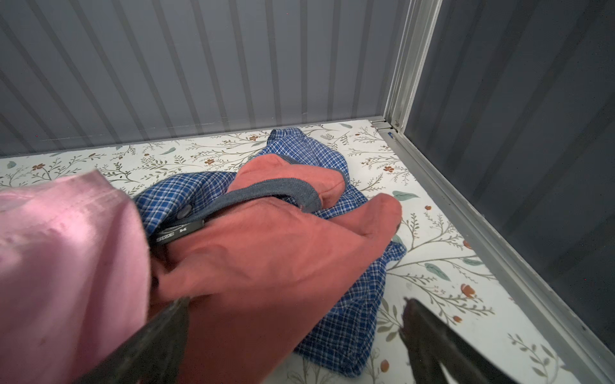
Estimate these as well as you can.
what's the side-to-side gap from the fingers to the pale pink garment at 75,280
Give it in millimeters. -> 92 millimeters to the left
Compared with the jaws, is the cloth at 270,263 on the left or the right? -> Left
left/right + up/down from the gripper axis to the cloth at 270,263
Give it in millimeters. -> 16 millimeters to the left and 21 millimeters down
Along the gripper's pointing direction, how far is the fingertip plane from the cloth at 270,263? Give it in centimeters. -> 4.8 centimeters
